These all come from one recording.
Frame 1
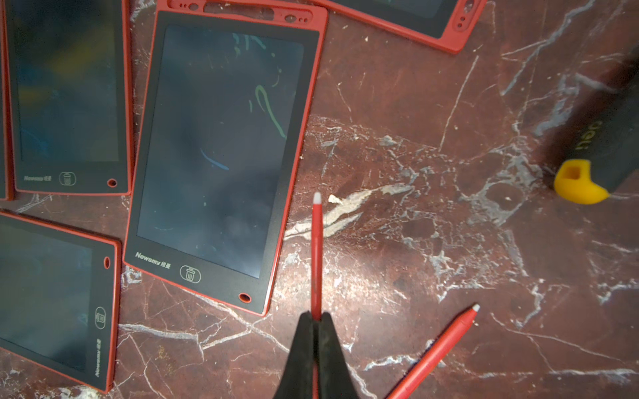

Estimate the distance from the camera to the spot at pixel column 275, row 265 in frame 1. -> The depth is 7.0 inches.
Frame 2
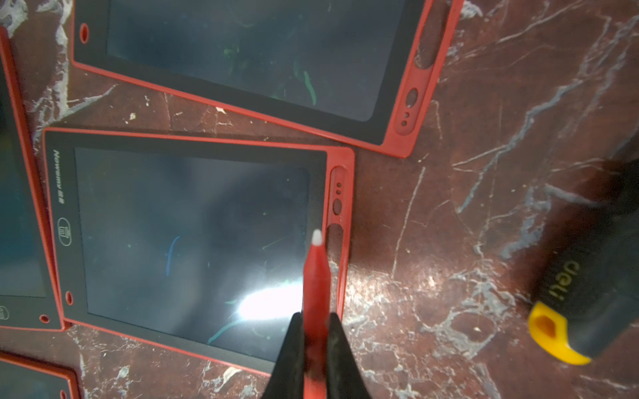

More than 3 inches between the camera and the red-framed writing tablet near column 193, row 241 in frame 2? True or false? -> True
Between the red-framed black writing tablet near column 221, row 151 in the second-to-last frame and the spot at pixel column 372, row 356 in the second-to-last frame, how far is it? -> My estimate is 7.5 inches.
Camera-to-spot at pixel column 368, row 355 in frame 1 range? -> It's 6.7 inches away.
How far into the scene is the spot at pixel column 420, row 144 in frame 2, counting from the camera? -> Roughly 4.6 inches from the viewpoint.
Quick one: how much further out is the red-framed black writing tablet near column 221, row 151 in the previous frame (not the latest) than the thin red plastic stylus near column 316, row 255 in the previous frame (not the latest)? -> 3.8 inches behind.
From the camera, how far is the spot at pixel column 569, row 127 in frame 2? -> About 4.1 inches from the camera.
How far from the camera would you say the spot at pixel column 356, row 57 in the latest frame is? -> Close to 4.5 inches.
